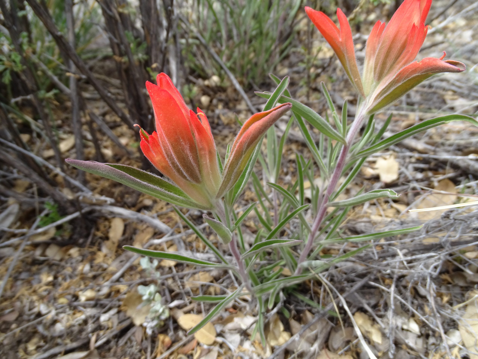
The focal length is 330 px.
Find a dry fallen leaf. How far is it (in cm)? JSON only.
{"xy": [438, 200], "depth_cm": 19.9}
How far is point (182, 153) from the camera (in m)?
0.10
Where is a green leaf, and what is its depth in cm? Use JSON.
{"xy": [138, 184], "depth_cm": 10.6}
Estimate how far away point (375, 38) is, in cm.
11.7
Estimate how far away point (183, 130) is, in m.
0.10
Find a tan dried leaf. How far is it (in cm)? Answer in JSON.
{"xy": [202, 332], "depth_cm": 17.0}
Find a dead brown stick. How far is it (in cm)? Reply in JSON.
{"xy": [221, 65], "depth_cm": 27.8}
